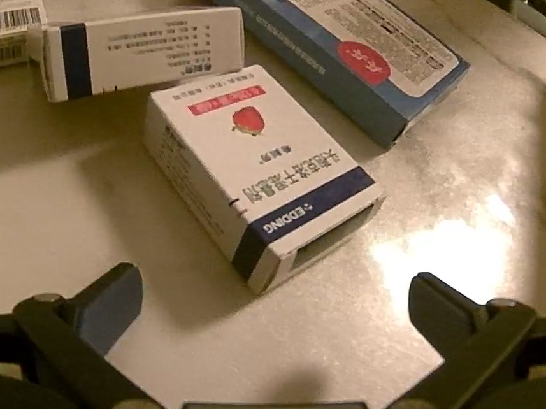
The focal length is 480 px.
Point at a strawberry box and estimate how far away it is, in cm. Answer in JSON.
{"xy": [277, 193], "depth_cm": 16.8}
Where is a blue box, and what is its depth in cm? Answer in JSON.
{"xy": [362, 52], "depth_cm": 25.4}
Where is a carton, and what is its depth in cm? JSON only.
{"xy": [107, 55], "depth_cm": 16.9}
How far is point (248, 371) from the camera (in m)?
0.151
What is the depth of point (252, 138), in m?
0.181
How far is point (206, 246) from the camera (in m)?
0.178
